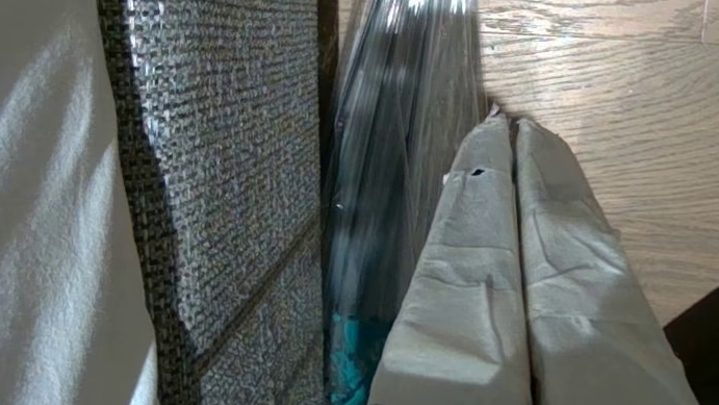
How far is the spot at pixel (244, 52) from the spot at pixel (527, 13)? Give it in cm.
27.6
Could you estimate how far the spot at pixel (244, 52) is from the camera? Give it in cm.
26.7
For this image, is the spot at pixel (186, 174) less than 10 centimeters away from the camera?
no
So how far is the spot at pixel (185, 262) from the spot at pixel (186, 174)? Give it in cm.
2.9
